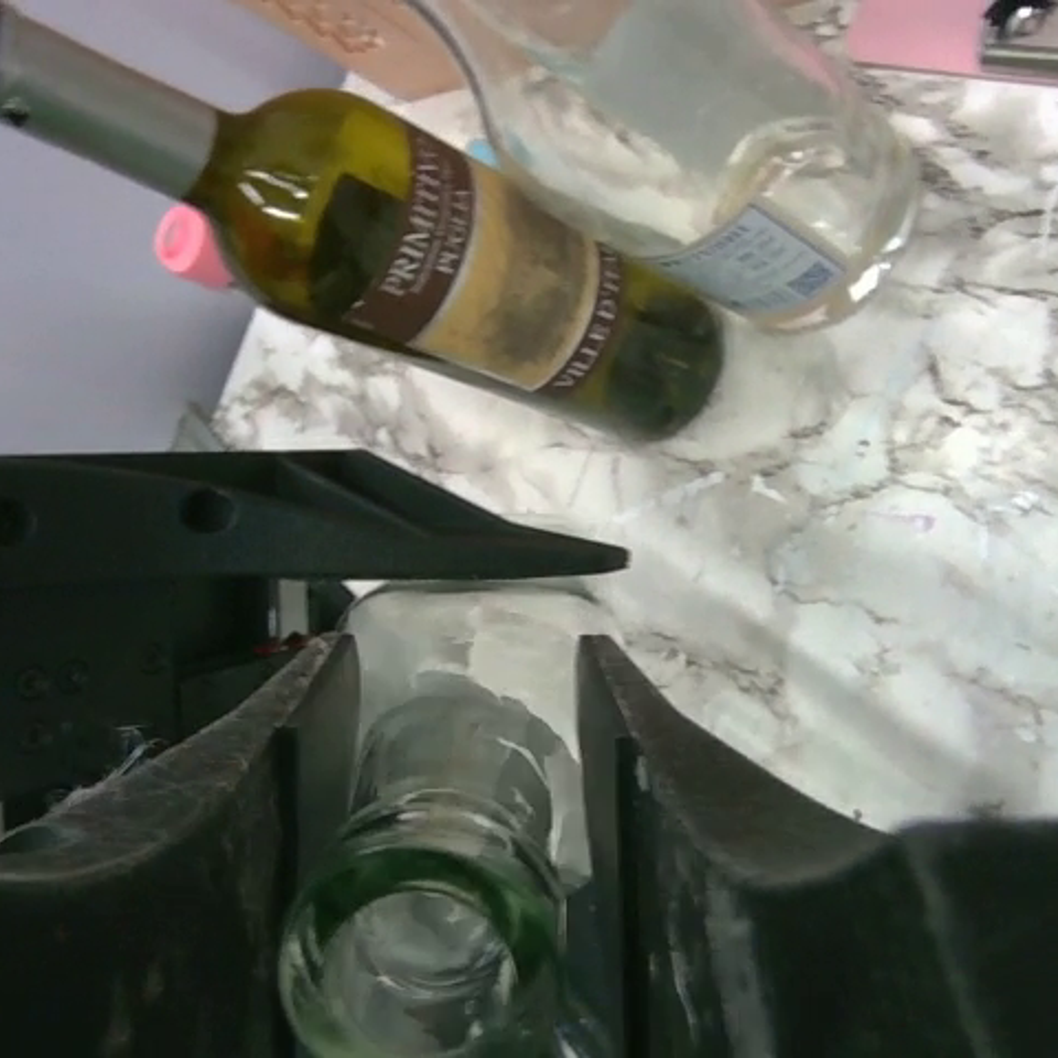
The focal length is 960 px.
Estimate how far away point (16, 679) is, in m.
0.168
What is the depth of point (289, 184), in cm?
27.6
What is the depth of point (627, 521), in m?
0.428
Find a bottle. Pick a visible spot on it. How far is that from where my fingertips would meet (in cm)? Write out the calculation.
Where the fingertips would meet: pixel (472, 657), depth ≈ 14.9 cm
Bottle: pixel (386, 243), depth ≈ 28.7 cm
Ahead = object depth - fingertip depth = 28.7 - 14.9 = 13.8 cm
Right of the fingertips ≈ -3.1 cm
Down from the fingertips ≈ -10.7 cm
Straight-line distance = √(ahead² + right² + down²) = √(13.8² + (-3.1)² + (-10.7)²) = 17.7 cm
